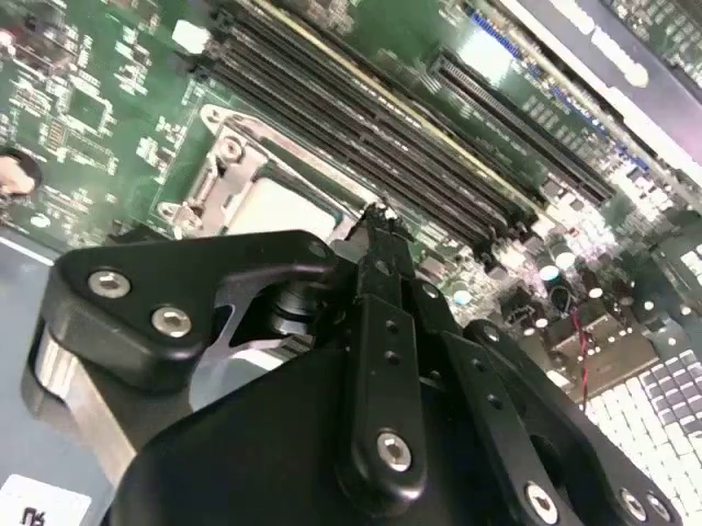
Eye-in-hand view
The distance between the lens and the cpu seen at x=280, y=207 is nineteen centimetres.
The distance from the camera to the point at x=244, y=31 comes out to fifteen centimetres.
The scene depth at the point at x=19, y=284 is twenty-one centimetres.
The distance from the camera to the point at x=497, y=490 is six centimetres.
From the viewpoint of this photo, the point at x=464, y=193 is eighteen centimetres away.
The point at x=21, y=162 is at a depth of nineteen centimetres.
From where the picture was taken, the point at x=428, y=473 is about seven centimetres away.
